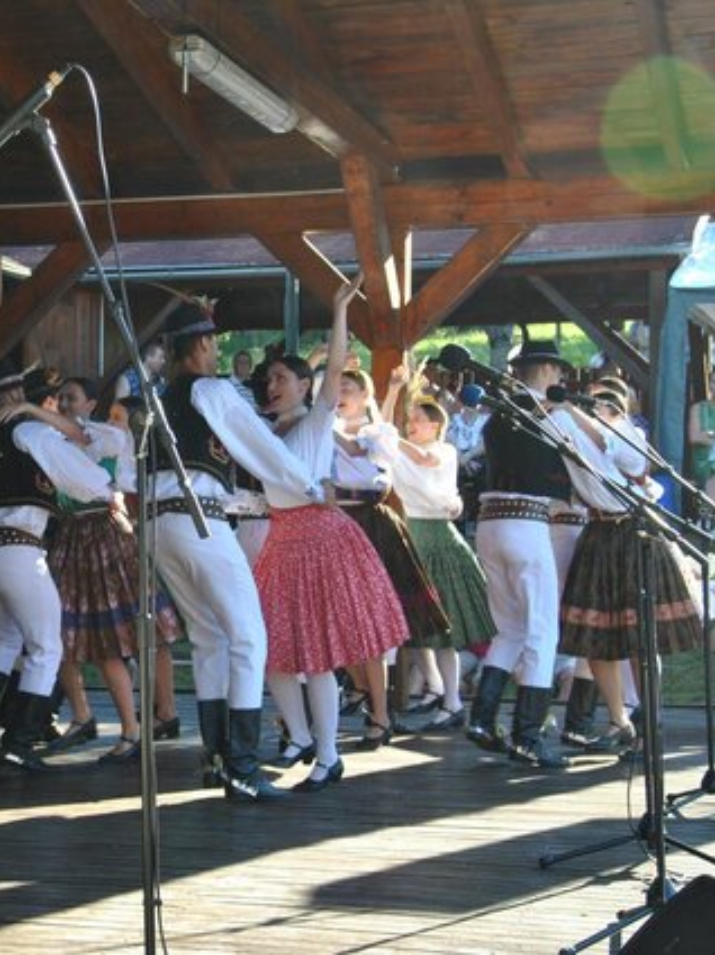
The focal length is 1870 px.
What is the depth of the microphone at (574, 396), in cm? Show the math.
Opposite edges: (546, 392), (596, 404)
Physical size parallel to the image plane ≈ 13.8 cm
Size in the image = √((596 - 546)² + (404 - 392)²) = 51 px
Distance = focal length × physical size / size in the image = 1870 × 13.8 / 51 = 506.0 cm
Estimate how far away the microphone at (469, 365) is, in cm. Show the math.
Opposite edges: (445, 345), (501, 378)
Physical size parallel to the image plane ≈ 16.4 cm
Size in the image = √((501 - 445)² + (378 - 345)²) = 65 px
Distance = focal length × physical size / size in the image = 1870 × 16.4 / 65 = 471.8 cm
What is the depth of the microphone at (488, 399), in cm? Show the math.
Opposite edges: (460, 399), (523, 408)
Physical size parallel to the image plane ≈ 15.8 cm
Size in the image = √((523 - 460)² + (408 - 399)²) = 64 px
Distance = focal length × physical size / size in the image = 1870 × 15.8 / 64 = 461.7 cm
